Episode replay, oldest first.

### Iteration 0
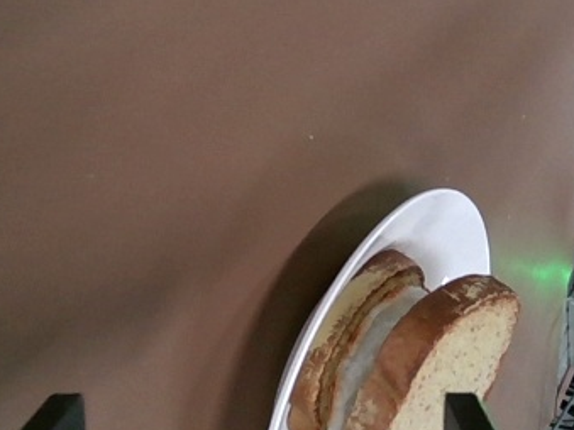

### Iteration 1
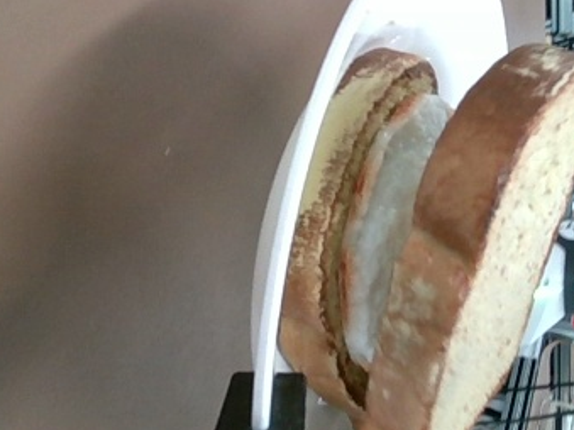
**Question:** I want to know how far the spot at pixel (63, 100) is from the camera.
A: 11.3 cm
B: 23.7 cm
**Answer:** B

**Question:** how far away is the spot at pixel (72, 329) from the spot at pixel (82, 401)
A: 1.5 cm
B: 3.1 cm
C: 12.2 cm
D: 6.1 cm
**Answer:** B

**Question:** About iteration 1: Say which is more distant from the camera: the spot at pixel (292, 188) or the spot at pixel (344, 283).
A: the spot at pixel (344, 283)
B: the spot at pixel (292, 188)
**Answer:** A

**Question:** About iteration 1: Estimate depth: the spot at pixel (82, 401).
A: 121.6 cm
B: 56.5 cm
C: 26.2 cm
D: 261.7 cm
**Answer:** C

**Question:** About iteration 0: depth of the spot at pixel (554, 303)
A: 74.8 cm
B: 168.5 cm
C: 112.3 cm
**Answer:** A

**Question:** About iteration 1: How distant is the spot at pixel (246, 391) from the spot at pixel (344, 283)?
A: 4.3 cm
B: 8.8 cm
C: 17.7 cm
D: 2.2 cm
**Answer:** A

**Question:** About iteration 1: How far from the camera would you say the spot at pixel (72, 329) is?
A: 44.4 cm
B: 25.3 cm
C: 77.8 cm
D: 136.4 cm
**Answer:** B

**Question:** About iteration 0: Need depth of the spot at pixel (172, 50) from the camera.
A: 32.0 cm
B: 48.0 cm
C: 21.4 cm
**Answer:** C

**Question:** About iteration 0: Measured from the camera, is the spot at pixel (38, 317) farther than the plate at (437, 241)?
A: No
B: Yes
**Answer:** A

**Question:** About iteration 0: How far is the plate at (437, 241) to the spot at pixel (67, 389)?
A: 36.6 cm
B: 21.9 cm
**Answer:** B

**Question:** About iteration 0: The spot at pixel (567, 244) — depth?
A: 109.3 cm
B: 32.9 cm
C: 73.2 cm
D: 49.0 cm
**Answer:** C

